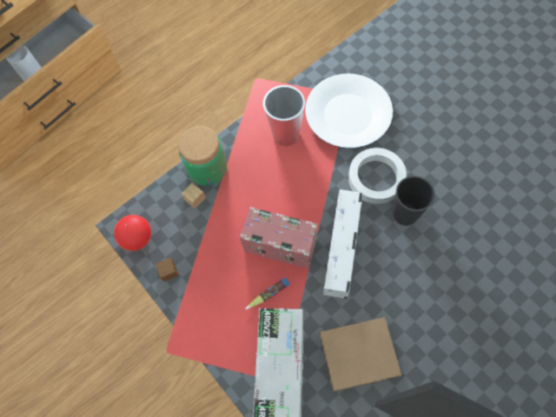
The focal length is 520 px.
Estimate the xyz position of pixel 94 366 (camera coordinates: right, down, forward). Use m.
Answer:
(-0.552, 0.474, 1.573)

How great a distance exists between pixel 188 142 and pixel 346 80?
354mm

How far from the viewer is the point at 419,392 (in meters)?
0.442

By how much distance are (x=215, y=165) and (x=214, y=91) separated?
1074mm

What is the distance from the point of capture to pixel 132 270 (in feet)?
3.062

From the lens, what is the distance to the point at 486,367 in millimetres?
839

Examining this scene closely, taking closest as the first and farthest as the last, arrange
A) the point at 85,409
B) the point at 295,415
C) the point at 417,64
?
the point at 295,415, the point at 417,64, the point at 85,409

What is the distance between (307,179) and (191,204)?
0.222 m

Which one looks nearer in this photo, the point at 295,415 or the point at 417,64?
the point at 295,415

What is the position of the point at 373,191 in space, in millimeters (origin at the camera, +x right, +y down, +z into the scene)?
(174, -31, 944)

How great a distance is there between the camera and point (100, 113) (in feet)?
6.315

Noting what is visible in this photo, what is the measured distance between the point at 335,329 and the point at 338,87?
488 millimetres

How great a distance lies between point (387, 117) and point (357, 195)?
19.3 cm

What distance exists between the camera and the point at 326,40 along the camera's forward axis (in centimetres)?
200.7

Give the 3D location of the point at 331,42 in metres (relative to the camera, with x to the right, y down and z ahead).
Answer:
(0.207, -0.644, 2.002)

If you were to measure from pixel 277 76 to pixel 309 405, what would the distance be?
4.550ft

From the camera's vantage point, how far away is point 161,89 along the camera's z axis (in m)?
1.953

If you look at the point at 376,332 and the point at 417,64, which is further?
the point at 417,64

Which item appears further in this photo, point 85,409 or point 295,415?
point 85,409

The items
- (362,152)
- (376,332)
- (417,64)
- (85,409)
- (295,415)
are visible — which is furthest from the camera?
(85,409)

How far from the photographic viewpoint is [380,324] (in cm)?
85.5

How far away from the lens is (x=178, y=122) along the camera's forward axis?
1.894 metres

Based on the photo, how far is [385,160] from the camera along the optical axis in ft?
3.225
